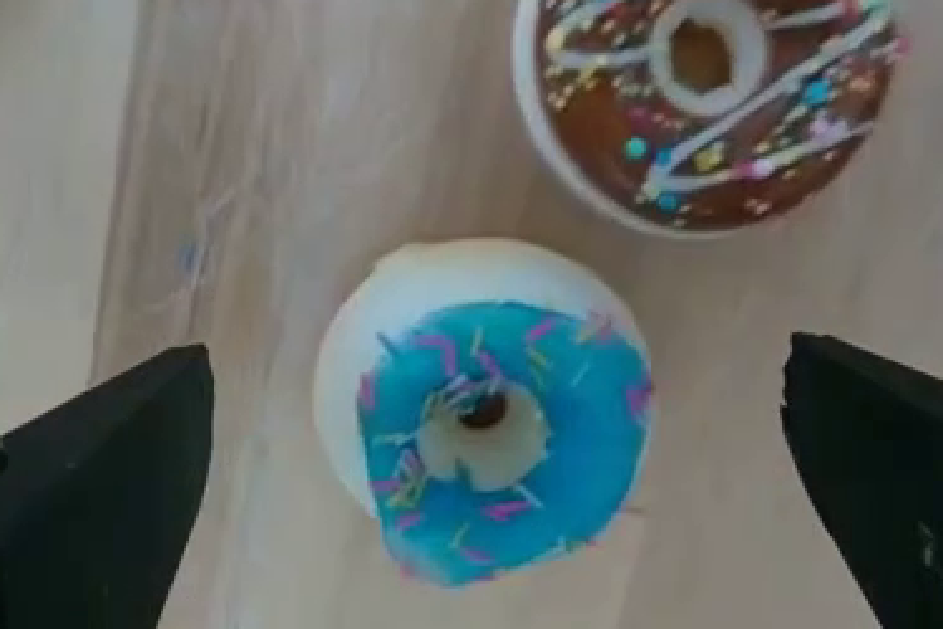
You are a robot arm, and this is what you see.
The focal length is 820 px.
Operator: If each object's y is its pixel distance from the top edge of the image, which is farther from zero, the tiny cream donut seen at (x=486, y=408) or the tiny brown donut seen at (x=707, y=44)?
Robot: the tiny cream donut
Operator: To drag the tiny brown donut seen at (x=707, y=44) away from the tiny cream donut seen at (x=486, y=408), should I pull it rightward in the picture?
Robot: yes
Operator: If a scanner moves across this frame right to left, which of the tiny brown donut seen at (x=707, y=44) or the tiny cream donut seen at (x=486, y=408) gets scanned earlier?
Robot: the tiny brown donut
